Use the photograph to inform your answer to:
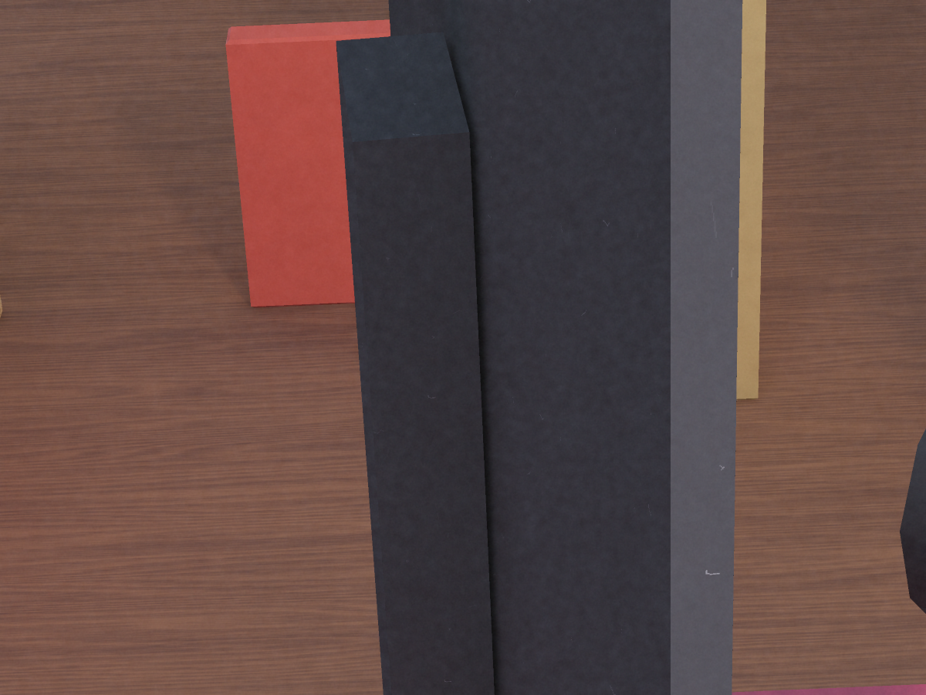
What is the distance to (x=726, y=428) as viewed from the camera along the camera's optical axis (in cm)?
30.2

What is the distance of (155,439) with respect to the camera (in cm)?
273.1

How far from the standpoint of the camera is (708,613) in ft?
1.03

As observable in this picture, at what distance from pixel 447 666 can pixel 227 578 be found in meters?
1.92

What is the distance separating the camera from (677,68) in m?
0.28

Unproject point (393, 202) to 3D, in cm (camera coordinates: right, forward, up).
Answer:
(-1.5, 54.0, 3.1)

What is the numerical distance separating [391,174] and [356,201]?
0.01m

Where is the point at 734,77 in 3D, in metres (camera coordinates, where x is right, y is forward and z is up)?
(0.030, 0.279, 0.030)

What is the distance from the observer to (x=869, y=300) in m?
2.93

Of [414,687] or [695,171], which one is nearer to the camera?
[695,171]

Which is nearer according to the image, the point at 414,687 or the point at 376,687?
the point at 414,687

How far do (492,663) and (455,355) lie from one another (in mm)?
87

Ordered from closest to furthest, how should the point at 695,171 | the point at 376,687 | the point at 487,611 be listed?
1. the point at 695,171
2. the point at 487,611
3. the point at 376,687

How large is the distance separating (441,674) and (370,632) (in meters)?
1.82

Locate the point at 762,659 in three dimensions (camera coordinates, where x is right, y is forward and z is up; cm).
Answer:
(28.2, 235.0, -29.2)

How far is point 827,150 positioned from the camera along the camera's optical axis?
10.755ft

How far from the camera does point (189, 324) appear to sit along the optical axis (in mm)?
2949

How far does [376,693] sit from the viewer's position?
7.644ft

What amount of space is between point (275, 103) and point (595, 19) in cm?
252.7

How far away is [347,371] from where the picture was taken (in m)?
2.84

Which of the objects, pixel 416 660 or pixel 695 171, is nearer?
pixel 695 171

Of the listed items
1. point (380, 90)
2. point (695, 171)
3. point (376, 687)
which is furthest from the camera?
point (376, 687)

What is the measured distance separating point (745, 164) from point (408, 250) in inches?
82.11
